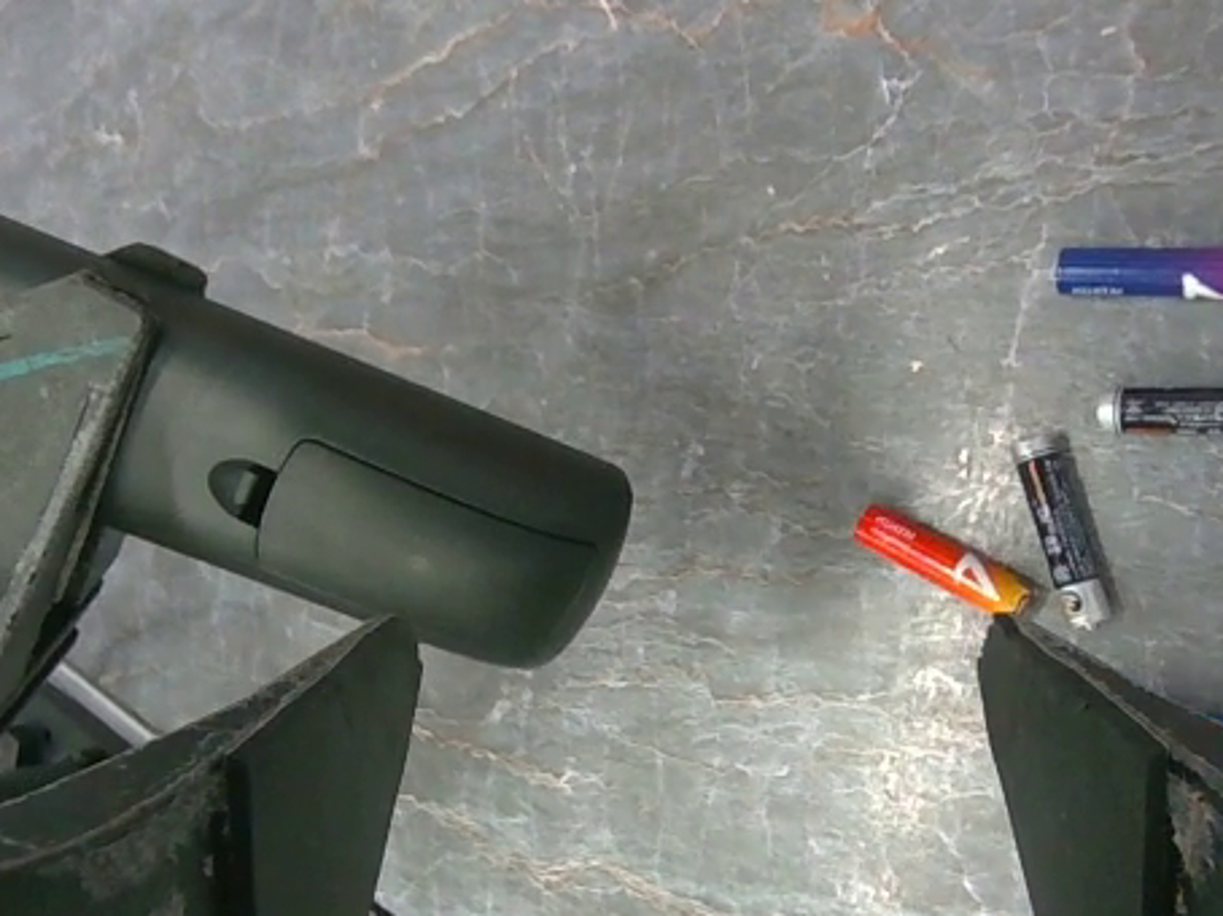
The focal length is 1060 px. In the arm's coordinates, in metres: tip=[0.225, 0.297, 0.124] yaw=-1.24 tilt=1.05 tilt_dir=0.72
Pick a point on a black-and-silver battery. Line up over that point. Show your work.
Black-and-silver battery: pixel (1046, 462)
Going straight down, the gripper lands at: (964, 613)
Error right in the image ≈ 0.022 m
Error up in the image ≈ 0.034 m
Image right, in the arm's axes = (cos(yaw), sin(yaw)) = (cos(-1.24), sin(-1.24)) = (0.325, -0.946)
Image up, in the arm's axes = (-sin(yaw), cos(yaw)) = (0.946, 0.325)
Move = error right × image right + error up × image up = 0.022 × (0.325, -0.946) + 0.034 × (0.946, 0.325) = (0.039, -0.010) m
New position = tip + move = (0.225, 0.297) + (0.039, -0.010) = (0.264, 0.287) m
Length of the move = √(0.039² + (-0.010)²) = 0.040 m
Lined up to begin with (within 0.02 m)? 0.040 ≥ 0.02, so no
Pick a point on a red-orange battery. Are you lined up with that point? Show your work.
Red-orange battery: pixel (944, 561)
Going straight down, the gripper lands at: (964, 613)
Error right in the image ≈ -0.001 m
Error up in the image ≈ 0.012 m
Image right, in the arm's axes = (cos(yaw), sin(yaw)) = (cos(-1.24), sin(-1.24)) = (0.325, -0.946)
Image up, in the arm's axes = (-sin(yaw), cos(yaw)) = (0.946, 0.325)
Move = error right × image right + error up × image up = -0.001 × (0.325, -0.946) + 0.012 × (0.946, 0.325) = (0.011, 0.005) m
New position = tip + move = (0.225, 0.297) + (0.011, 0.005) = (0.236, 0.302) m
Length of the move = √(0.011² + 0.005²) = 0.012 m
Lined up (within 0.02 m)? 0.012 < 0.02, so yes
